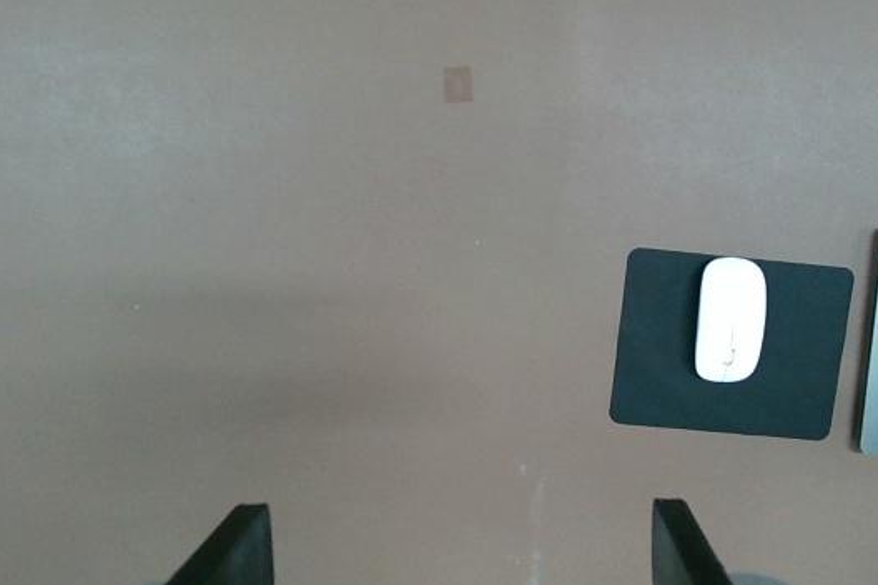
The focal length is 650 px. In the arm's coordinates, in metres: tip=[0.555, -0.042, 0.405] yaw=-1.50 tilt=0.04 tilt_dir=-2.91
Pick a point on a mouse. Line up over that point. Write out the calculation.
Mouse: pixel (730, 313)
Spot straight below the gripper: (491, 280)
Error right in the picture ≈ 0.208 m
Error up in the picture ≈ -0.031 m
Picture right, in the arm's axes = (cos(yaw), sin(yaw)) = (cos(-1.50), sin(-1.50)) = (0.071, -0.997)
Picture up, in the arm's axes = (-sin(yaw), cos(yaw)) = (0.997, 0.071)
Move = error right × picture right + error up × picture up = 0.208 × (0.071, -0.997) + (-0.031) × (0.997, 0.071) = (-0.016, -0.210) m
New position = tip + move = (0.555, -0.042) + (-0.016, -0.210) = (0.539, -0.252) m
Length of the move = √((-0.016)² + (-0.210)²) = 0.211 m
Already lined up (within 0.02 m)? 0.211 ≥ 0.02, so no
